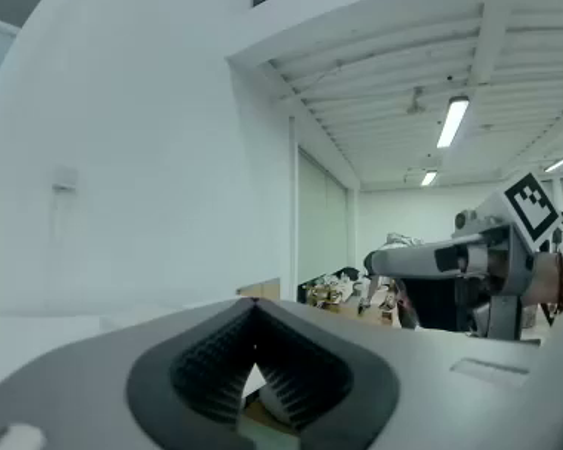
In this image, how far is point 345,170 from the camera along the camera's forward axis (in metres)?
4.237

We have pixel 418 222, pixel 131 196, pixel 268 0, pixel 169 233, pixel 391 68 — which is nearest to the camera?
pixel 131 196

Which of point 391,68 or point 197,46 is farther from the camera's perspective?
point 391,68

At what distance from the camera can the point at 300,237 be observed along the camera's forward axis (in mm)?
2867

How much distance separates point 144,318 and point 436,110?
3.324 metres

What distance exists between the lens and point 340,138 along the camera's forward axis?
3.307 meters

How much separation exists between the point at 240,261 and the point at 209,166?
2.210 ft

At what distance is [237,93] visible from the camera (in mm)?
1460

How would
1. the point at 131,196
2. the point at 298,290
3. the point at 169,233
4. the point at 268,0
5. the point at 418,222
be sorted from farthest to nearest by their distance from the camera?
the point at 418,222
the point at 298,290
the point at 268,0
the point at 169,233
the point at 131,196

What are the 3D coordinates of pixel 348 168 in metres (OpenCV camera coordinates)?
(1.385, -1.129, 4.377)

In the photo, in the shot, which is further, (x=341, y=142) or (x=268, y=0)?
(x=341, y=142)

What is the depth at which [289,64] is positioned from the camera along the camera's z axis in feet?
5.853

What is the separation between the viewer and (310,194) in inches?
127.19

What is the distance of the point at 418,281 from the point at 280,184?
191.2 cm

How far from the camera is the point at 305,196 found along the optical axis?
3.075 metres

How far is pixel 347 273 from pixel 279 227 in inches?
125.78

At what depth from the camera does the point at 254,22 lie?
122.9 centimetres

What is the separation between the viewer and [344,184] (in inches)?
194.87

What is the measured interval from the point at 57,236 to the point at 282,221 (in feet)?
5.555

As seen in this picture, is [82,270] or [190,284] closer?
[82,270]

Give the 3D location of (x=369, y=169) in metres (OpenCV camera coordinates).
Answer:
(1.890, -1.137, 4.533)

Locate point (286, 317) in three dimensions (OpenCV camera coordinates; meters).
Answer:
(0.003, 0.042, 0.099)

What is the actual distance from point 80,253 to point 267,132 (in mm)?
1654
